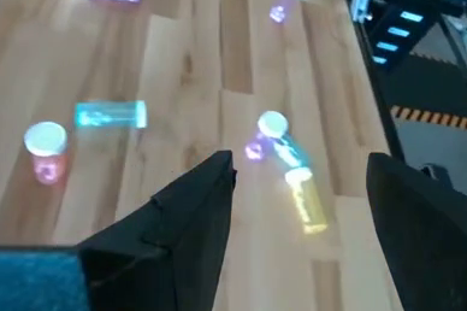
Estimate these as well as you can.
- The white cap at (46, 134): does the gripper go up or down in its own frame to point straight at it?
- Down.
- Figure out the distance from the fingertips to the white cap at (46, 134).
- Around 0.258 meters.
